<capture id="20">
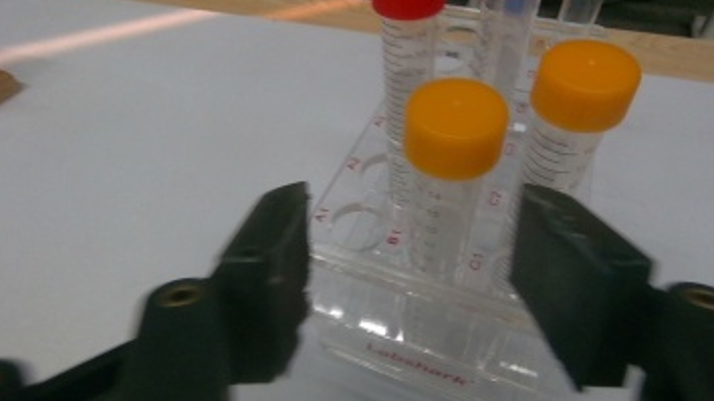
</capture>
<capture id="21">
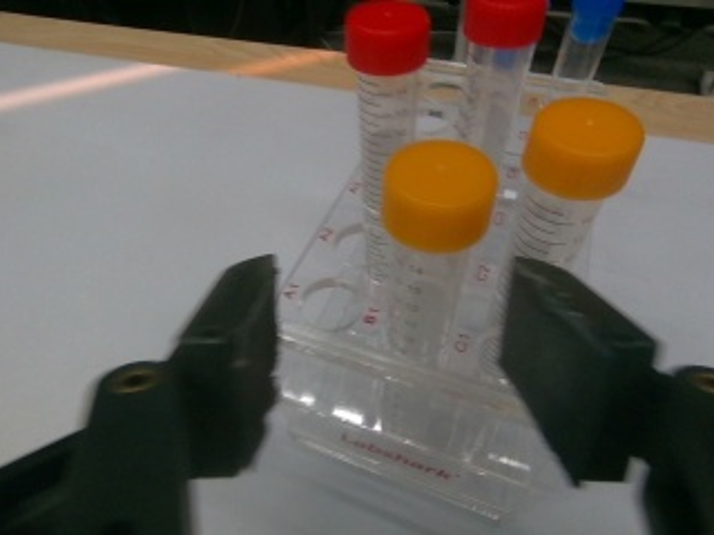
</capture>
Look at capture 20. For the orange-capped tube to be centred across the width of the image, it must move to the left.
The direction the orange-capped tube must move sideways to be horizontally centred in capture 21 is left.
